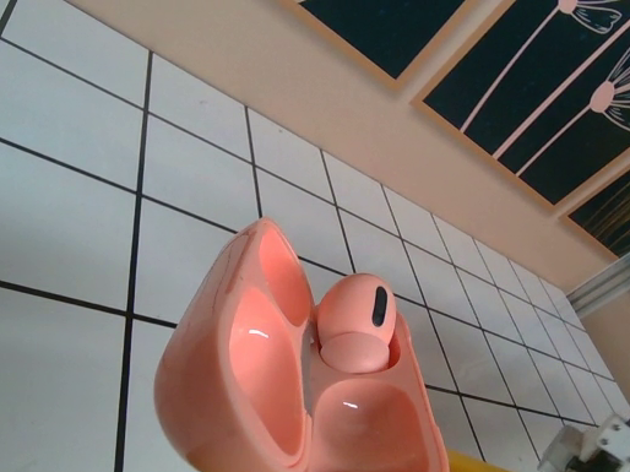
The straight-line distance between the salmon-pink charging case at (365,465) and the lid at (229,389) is 26 mm.
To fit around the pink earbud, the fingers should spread 14 mm.
